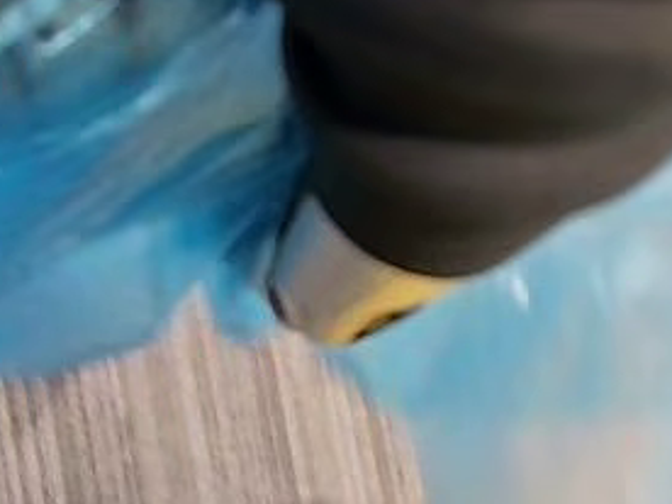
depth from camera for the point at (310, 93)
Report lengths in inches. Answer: approx. 2.8 in
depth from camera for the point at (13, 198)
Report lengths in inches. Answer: approx. 3.4 in
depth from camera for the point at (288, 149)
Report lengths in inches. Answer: approx. 3.6 in
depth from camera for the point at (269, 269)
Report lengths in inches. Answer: approx. 4.2 in
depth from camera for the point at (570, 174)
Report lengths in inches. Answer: approx. 2.8 in
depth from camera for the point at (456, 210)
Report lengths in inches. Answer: approx. 2.9 in
